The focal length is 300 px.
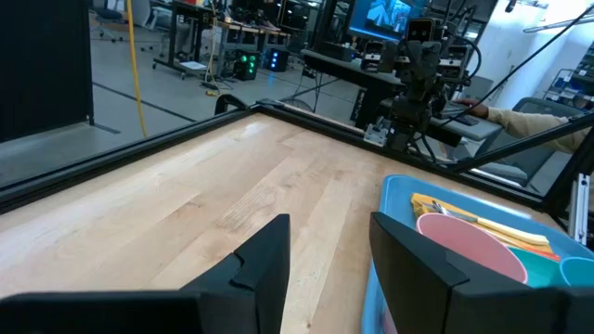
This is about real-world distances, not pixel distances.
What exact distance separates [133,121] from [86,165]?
7.975 feet

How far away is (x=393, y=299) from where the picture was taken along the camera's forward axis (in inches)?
3.35

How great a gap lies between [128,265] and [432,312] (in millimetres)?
282

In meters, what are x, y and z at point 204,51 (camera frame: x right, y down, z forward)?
(-1.257, -1.572, 3.958)

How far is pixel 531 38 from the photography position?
394.4 cm

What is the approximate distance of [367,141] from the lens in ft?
2.429

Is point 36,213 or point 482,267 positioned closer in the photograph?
point 482,267

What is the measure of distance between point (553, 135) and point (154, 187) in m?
0.757

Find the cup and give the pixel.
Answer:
[469,245]

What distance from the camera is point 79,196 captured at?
13.05 inches

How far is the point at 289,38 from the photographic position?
4.372 m

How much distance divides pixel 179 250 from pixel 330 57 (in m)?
1.183

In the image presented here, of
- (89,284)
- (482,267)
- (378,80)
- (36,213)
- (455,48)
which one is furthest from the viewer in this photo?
(378,80)

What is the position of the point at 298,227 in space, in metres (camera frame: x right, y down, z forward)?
(-0.002, 0.074, 0.386)

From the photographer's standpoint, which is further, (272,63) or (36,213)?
(272,63)

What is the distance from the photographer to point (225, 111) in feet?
2.415

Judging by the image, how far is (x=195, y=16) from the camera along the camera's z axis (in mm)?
3590

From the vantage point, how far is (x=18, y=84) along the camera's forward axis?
70.79 inches
